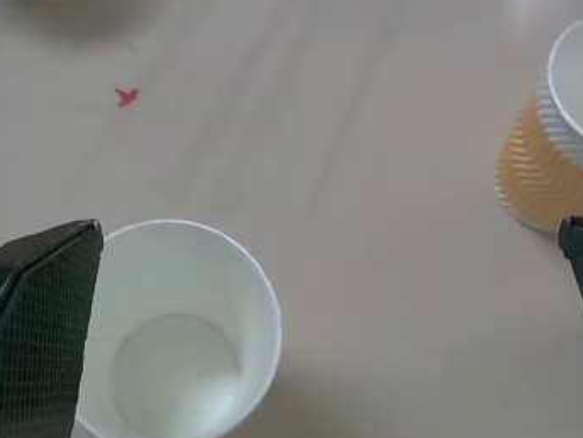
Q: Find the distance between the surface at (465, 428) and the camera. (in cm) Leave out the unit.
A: 29.2
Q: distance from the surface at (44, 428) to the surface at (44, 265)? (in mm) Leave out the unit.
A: 19
